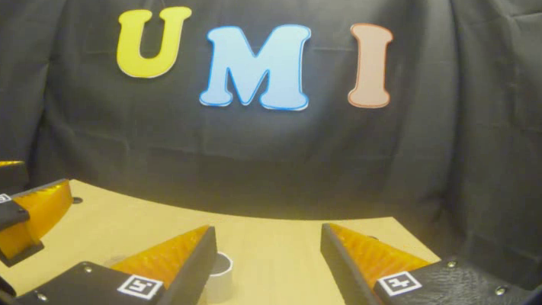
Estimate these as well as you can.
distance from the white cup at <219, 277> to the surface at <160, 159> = 628 millimeters.
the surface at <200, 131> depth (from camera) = 804 millimeters.
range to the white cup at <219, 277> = 315 millimeters.
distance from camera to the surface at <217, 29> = 747 millimeters.
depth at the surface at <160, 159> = 825 millimeters.
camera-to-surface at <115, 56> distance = 767 millimeters.
